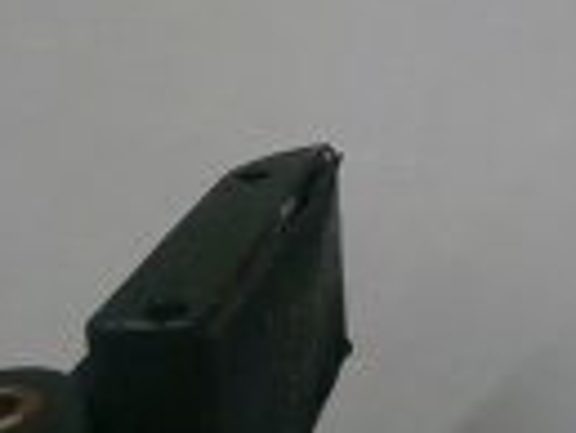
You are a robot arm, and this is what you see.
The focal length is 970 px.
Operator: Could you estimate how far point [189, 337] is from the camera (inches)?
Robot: 2.6
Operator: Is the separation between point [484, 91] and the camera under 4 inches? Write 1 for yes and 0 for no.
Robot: 0
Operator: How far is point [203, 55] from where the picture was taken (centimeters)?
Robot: 17.1
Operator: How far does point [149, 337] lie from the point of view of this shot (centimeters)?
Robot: 6.7
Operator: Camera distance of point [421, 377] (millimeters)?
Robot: 129
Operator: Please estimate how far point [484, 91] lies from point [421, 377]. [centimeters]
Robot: 5.3
